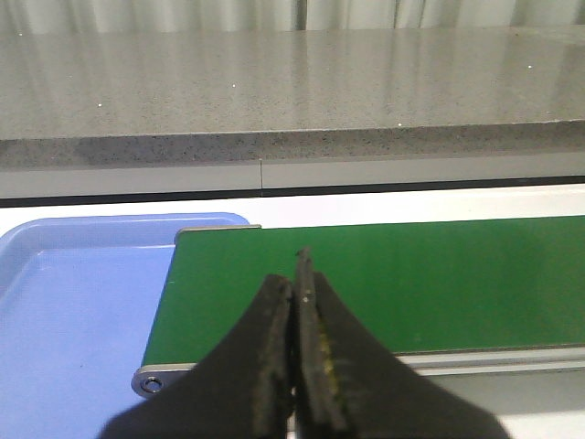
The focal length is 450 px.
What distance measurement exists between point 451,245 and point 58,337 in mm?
343

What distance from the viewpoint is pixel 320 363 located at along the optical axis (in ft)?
0.234

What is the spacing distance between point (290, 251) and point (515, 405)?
0.205 meters

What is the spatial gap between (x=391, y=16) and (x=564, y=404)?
95.1 cm

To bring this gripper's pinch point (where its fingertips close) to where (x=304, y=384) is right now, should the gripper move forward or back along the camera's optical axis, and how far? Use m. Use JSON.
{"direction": "back", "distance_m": 0.035}

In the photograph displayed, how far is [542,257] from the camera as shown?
0.377 meters

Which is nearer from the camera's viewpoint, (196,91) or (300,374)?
(300,374)

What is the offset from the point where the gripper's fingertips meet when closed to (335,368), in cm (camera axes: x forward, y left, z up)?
(-4.7, -0.7, 0.8)

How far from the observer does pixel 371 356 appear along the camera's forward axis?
73mm

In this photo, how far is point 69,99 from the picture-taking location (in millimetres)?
625

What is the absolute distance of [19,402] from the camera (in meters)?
0.331

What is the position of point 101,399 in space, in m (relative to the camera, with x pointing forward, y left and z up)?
(0.334, 0.140, -0.145)

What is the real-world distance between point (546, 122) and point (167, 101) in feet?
1.613

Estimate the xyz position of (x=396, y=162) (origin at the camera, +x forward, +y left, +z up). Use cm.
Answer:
(57.4, -13.1, 4.9)

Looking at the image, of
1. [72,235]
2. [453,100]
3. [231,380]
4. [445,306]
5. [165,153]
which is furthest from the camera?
[453,100]

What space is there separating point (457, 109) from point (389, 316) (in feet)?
1.251

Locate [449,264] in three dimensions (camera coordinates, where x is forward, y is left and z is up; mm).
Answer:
(367, -127, -52)

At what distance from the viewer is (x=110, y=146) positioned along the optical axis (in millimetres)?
531

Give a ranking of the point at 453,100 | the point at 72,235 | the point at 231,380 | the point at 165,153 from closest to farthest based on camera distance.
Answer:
the point at 231,380 < the point at 72,235 < the point at 165,153 < the point at 453,100

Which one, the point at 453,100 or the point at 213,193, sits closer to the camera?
the point at 213,193

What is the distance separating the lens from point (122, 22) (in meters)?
0.997

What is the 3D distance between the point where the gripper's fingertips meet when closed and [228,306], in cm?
22.1

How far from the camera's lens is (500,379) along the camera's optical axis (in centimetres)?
35.6

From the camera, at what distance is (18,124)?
1.803ft

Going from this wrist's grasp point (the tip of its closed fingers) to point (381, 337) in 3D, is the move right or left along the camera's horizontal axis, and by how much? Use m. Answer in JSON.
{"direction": "right", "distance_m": 0.060}

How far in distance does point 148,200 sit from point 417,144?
345 mm

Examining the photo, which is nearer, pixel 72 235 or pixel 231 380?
pixel 231 380
